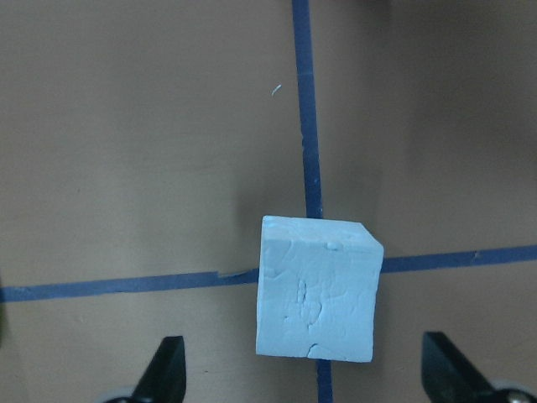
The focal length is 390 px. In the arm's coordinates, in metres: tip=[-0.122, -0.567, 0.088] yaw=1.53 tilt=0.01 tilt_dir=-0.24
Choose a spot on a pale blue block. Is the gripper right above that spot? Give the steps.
Pale blue block: at (320, 264)
Spot straight below the gripper: (296, 312)
Gap right in the picture: about 0.011 m
Gap up in the picture: about 0.024 m
Picture right, in the arm's axes = (cos(yaw), sin(yaw)) = (cos(1.53), sin(1.53)) = (0.041, 0.999)
Picture up, in the arm's axes = (-sin(yaw), cos(yaw)) = (-0.999, 0.041)
Move = gap right * picture right + gap up * picture up = 0.011 * (0.041, 0.999) + 0.024 * (-0.999, 0.041) = (-0.024, 0.012) m
Goal = tip + move = (-0.122, -0.567) + (-0.024, 0.012) = (-0.146, -0.555) m
Distance to move = sqrt((-0.024)^2 + 0.012^2) = 0.027 m
Lined up (within 0.02 m)? 0.027 >= 0.02, so no
